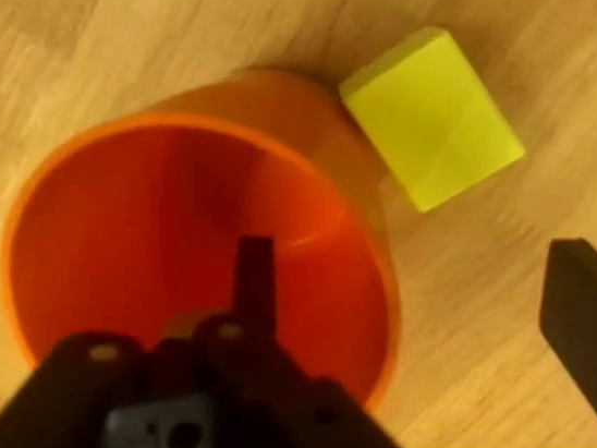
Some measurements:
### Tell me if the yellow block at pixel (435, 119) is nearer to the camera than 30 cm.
Yes.

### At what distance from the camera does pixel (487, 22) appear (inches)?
Somewhere near 8.0 in.

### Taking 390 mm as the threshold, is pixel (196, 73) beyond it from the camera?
No.

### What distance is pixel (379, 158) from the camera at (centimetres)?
21.1 cm from the camera.

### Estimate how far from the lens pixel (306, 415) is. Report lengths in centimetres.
Its depth is about 9.6 cm.

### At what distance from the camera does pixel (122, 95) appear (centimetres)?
Close to 22.6 cm.

